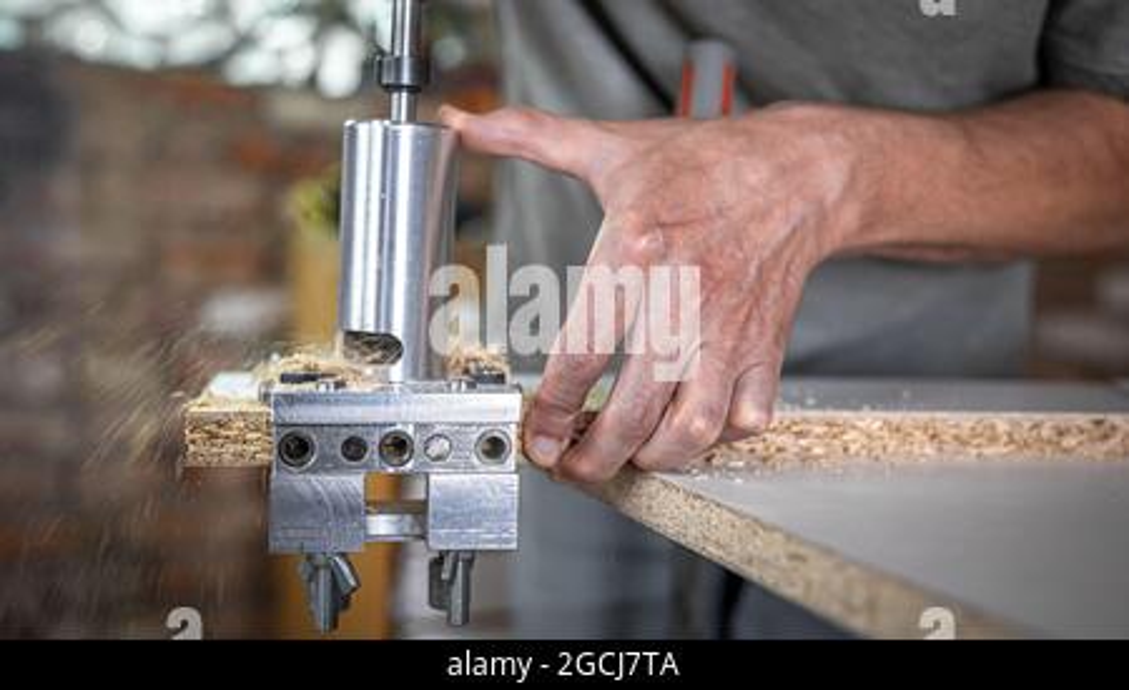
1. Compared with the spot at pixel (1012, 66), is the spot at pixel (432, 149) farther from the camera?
No.
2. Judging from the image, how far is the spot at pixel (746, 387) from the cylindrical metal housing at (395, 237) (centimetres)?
13.1 centimetres.
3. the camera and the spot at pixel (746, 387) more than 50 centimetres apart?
Yes.
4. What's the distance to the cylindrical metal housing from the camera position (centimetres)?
66.5 centimetres.
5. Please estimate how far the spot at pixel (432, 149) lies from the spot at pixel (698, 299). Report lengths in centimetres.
10.6 centimetres.
